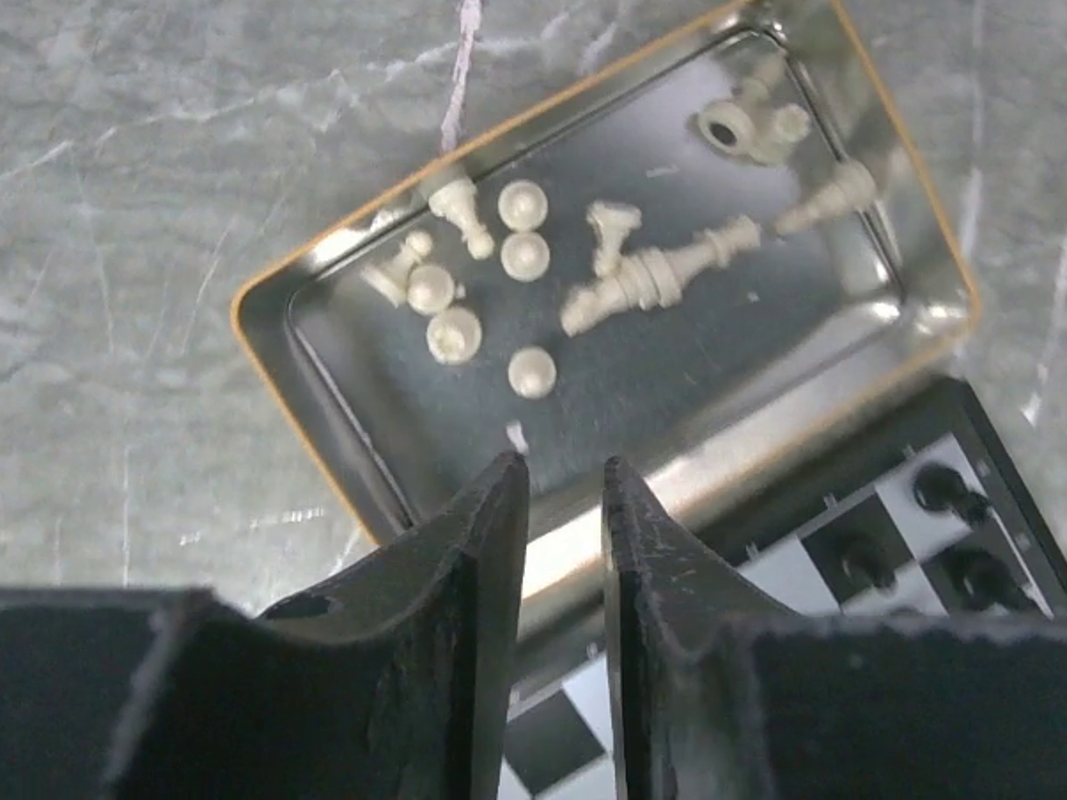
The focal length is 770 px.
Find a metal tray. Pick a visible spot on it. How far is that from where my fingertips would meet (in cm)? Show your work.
Where the fingertips would meet: at (563, 469), depth ≈ 14.9 cm
Metal tray: at (709, 387), depth ≈ 26.9 cm
Forward = object depth − fingertip depth = 26.9 − 14.9 = 12.0 cm
Right of the fingertips ≈ 4.6 cm
Down from the fingertips ≈ -1.5 cm
Total distance = √(forward² + right² + down²) = √(12.0² + 4.6² + (-1.5)²) = 12.9 cm
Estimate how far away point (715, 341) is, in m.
0.27
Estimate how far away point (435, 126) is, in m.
0.25
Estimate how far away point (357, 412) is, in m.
0.26
